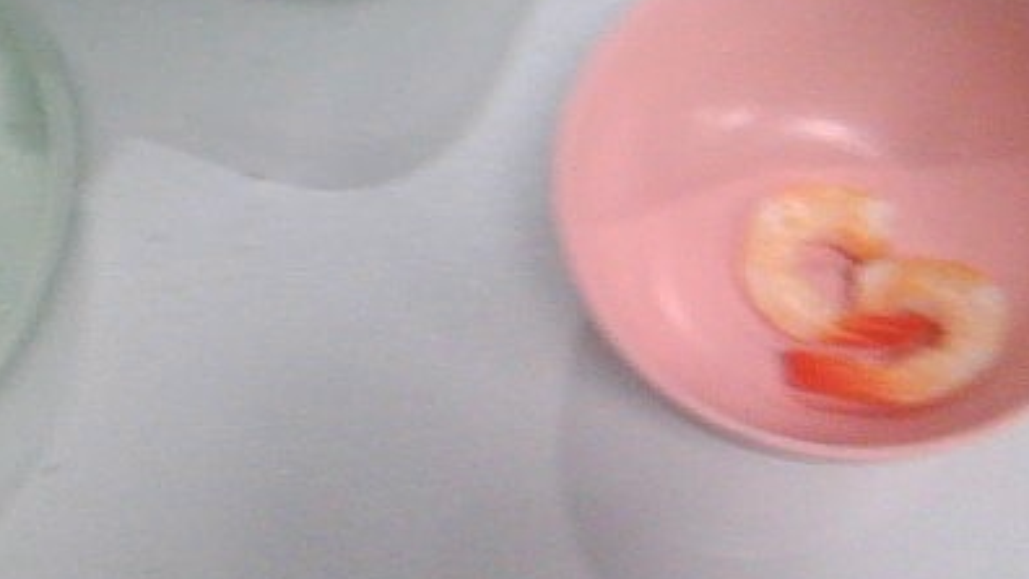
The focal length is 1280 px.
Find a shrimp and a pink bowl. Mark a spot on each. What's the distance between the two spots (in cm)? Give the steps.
Shrimp: pixel (809, 216), depth ~ 33.7 cm
Pink bowl: pixel (879, 61), depth ~ 33.1 cm
Gap in the image plane ~ 4.3 cm
Depth gap = 33.7 - 33.1 = 0.6 cm
Total distance = sqrt(gap in the image plane**2 + depth gap**2) = sqrt(4.3**2 + 0.6**2) = 4.3 cm
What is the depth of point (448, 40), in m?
0.37
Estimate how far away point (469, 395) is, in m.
0.33
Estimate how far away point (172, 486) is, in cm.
32.1
